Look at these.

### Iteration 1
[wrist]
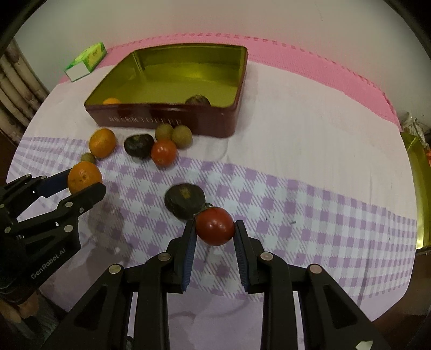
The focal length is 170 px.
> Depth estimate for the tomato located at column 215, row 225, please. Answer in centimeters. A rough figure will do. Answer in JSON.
{"result_cm": 10}

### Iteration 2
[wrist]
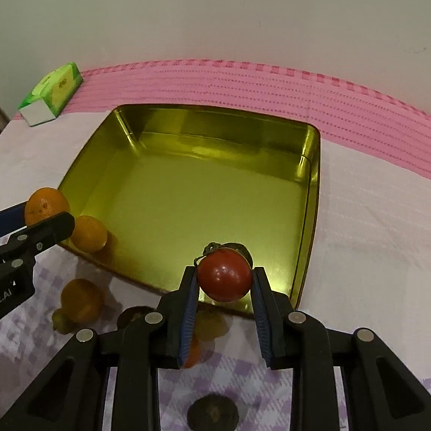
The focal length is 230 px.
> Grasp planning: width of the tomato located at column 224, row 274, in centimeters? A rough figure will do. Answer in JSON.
{"result_cm": 3}
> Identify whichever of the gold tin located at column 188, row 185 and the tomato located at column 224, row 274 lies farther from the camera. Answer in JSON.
{"result": "gold tin"}
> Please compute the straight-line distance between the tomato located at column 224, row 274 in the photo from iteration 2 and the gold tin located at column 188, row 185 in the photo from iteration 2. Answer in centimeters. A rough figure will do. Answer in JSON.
{"result_cm": 15}
